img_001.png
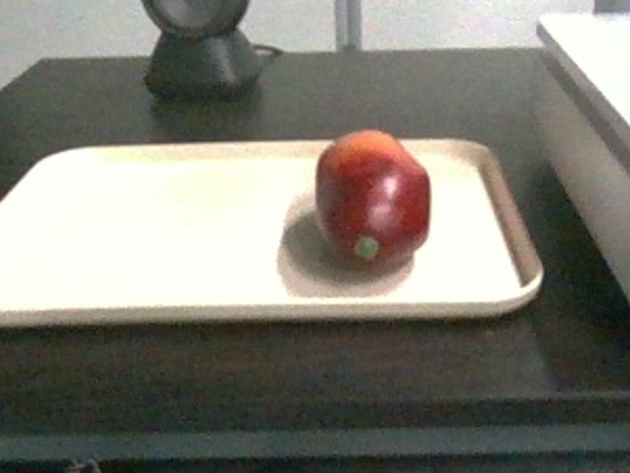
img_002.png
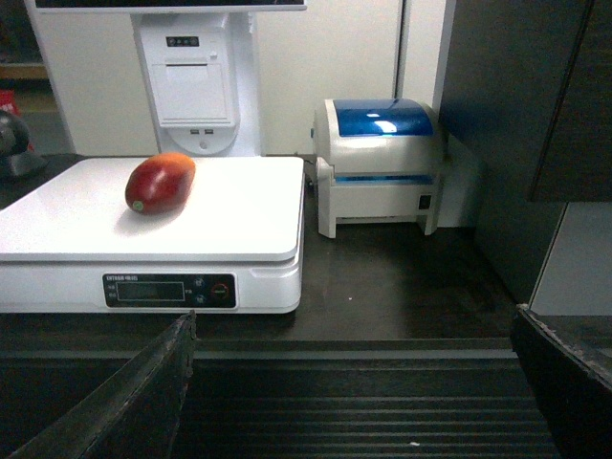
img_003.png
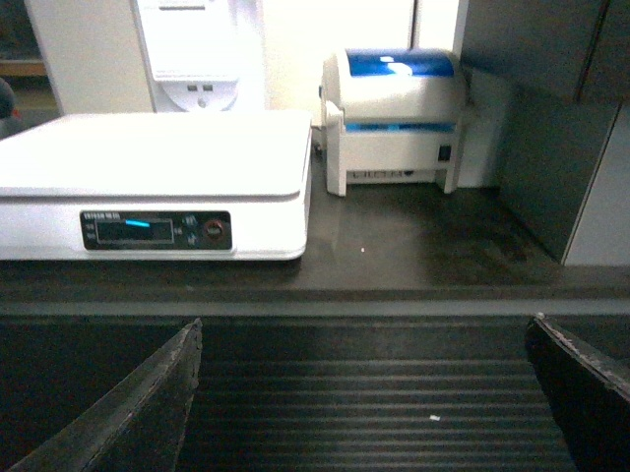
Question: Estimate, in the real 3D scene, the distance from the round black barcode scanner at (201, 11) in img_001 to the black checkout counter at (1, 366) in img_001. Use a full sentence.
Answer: The 3D distance between the round black barcode scanner at (201, 11) in img_001 and the black checkout counter at (1, 366) in img_001 comes to 42.9 centimeters.

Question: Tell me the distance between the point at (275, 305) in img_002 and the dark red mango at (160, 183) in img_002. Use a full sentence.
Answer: From the point at (275, 305) in img_002 to the dark red mango at (160, 183) in img_002 it is 17.8 centimeters.

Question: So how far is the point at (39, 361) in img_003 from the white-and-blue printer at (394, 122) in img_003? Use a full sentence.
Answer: Between the point at (39, 361) in img_003 and the white-and-blue printer at (394, 122) in img_003, the distance is 45.4 centimeters.

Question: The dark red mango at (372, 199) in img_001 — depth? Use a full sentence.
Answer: The distance between the camera and the dark red mango at (372, 199) in img_001 comes out to 40.7 centimeters.

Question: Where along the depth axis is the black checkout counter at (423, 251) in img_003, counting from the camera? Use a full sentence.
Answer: The z-distance from the camera to the black checkout counter at (423, 251) in img_003 is 40.9 centimeters.

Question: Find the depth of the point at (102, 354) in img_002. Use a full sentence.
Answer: Along the camera's viewing axis, the point at (102, 354) in img_002 is 38.7 centimeters out.

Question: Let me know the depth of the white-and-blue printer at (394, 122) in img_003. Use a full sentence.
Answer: The distance between the camera and the white-and-blue printer at (394, 122) in img_003 comes out to 48.1 centimeters.

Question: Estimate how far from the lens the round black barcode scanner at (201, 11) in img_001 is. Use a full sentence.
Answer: In camera coordinates, the round black barcode scanner at (201, 11) in img_001 has a depth of 72.9 centimeters.

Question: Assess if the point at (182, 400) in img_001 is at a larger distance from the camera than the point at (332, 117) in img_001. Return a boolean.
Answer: False

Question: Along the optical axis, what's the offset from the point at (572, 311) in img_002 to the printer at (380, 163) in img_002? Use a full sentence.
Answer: The distance from the camera to the printer at (380, 163) in img_002 exceeds that to the point at (572, 311) in img_002 by 9.5 centimeters.

